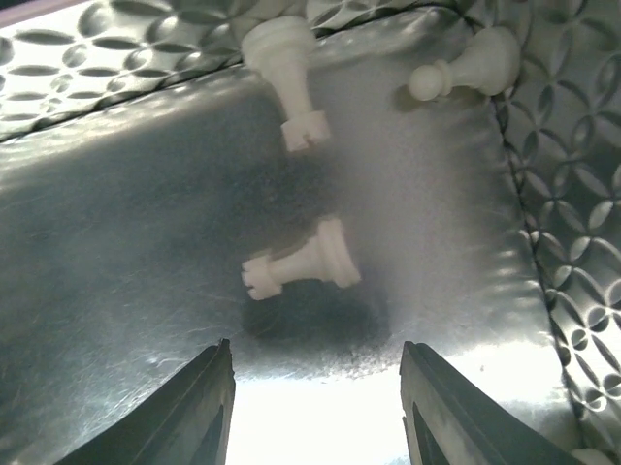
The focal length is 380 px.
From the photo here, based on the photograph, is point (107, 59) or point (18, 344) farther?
point (18, 344)

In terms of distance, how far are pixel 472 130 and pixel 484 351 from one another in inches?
2.52

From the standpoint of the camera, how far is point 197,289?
10.8 cm

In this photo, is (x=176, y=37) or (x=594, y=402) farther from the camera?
(x=594, y=402)

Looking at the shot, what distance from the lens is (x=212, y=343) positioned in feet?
0.36

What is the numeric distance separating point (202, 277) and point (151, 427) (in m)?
0.05

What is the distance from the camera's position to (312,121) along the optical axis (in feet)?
0.29

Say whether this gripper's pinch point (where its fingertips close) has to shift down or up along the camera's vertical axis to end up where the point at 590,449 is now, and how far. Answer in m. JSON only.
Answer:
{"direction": "down", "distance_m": 0.029}

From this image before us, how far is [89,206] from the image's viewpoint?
0.10 m

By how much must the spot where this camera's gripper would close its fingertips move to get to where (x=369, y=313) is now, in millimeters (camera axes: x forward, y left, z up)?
(14, -15, 10)

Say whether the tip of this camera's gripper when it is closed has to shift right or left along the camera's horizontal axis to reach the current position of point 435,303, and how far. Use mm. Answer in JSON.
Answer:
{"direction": "right", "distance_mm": 34}

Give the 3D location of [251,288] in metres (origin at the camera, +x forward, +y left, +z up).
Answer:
(0.108, 0.016, -0.016)

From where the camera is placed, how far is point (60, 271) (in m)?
0.11

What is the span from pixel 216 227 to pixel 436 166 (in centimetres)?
6.4

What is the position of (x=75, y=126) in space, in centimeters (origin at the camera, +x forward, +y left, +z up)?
(10.3, 6.3, 2.9)

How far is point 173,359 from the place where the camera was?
0.359 ft

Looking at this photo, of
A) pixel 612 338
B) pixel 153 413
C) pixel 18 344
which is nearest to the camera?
pixel 153 413

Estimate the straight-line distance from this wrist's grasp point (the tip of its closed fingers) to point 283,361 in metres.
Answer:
0.02

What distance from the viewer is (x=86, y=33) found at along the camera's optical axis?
6.7 centimetres

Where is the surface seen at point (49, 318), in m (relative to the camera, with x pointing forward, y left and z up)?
(0.108, 0.074, -0.024)

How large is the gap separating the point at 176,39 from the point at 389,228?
0.07 metres

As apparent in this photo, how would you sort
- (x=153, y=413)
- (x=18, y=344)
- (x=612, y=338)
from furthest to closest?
1. (x=18, y=344)
2. (x=612, y=338)
3. (x=153, y=413)

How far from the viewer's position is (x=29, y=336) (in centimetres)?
10.8

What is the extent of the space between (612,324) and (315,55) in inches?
3.84

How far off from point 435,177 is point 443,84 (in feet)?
0.08

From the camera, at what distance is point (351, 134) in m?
0.10

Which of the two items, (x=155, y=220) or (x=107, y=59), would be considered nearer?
(x=107, y=59)
